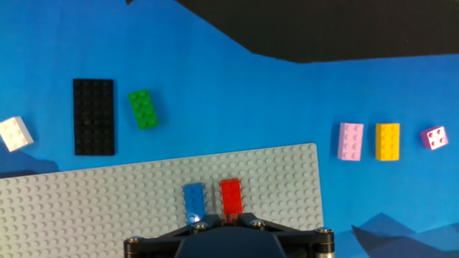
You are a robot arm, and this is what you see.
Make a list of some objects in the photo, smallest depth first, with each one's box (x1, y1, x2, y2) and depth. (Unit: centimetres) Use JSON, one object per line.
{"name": "white lego brick", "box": [0, 117, 34, 152], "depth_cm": 26.6}
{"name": "green lego brick", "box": [128, 90, 159, 130], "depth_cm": 27.0}
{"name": "blue lego brick", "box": [184, 183, 206, 224], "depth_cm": 27.5}
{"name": "red lego brick", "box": [221, 178, 242, 215], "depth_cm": 27.6}
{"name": "pink lego brick", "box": [338, 123, 364, 161], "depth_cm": 28.0}
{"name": "white lego brick", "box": [0, 143, 323, 258], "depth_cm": 28.0}
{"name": "yellow lego brick", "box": [376, 123, 399, 161], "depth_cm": 28.3}
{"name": "pink lego brick", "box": [420, 126, 448, 150], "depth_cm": 28.5}

